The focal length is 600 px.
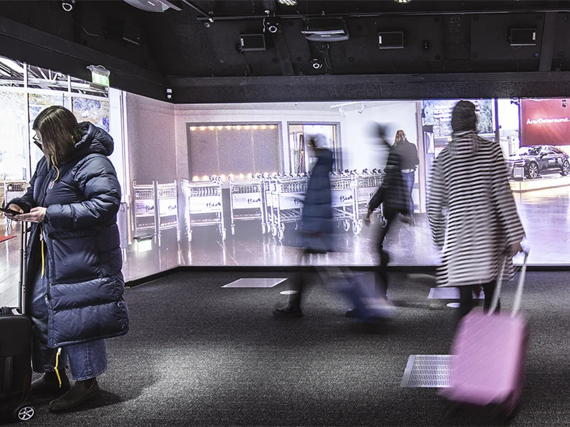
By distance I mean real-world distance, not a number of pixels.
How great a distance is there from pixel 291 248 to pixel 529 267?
309 cm

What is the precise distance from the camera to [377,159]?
7.62 m

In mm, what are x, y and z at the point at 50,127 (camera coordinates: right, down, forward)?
(-1051, -409, 3205)

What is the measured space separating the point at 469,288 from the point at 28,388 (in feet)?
7.22

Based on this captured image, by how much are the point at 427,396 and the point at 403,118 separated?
189 inches

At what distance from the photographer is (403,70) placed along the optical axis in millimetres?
7170

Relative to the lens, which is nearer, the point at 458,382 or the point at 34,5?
the point at 458,382

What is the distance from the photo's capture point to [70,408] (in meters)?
3.40

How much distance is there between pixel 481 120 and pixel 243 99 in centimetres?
302

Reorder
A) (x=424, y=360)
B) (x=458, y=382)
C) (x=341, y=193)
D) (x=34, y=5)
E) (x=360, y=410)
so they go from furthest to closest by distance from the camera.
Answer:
(x=341, y=193), (x=34, y=5), (x=424, y=360), (x=360, y=410), (x=458, y=382)

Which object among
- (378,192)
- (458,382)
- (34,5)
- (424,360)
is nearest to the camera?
(458,382)

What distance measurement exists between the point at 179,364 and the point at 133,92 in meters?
4.31

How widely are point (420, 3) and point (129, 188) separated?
3923 millimetres

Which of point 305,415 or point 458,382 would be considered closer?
point 458,382

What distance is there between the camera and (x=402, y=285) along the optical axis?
649cm

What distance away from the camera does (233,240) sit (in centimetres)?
829

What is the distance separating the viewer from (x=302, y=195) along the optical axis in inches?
316

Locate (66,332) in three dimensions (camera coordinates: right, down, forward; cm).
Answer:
(-99, 57, 322)

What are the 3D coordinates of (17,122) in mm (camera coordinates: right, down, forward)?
(-2324, -832, 6284)

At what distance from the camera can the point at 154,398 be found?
3486mm

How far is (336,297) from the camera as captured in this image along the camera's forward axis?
5.97 m

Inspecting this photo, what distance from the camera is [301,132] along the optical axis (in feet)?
25.5

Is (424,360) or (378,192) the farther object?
(378,192)
